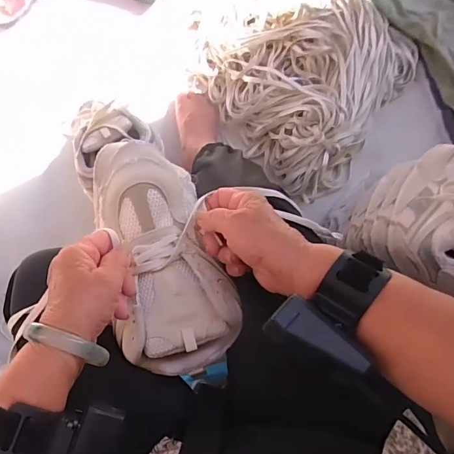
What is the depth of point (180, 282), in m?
0.370
